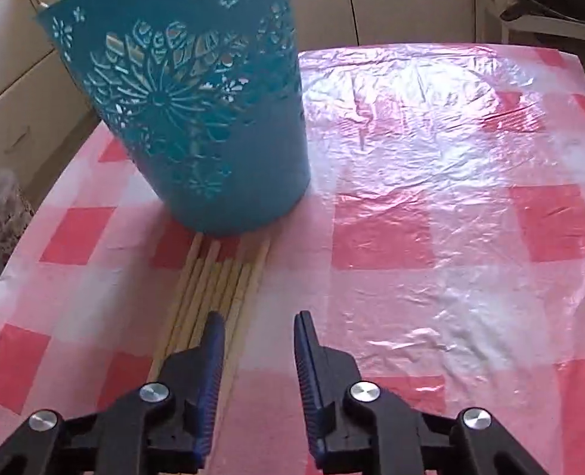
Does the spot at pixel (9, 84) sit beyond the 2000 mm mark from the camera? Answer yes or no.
No.

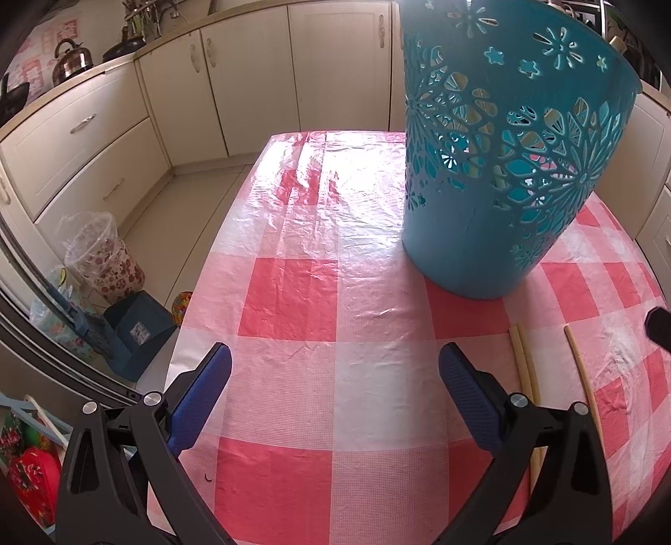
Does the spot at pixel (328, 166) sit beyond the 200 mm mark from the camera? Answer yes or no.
Yes.

